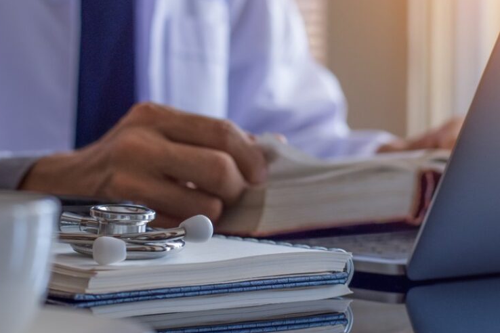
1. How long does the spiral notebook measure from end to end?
A ruler laid along the spiral notebook would read about 179 mm.
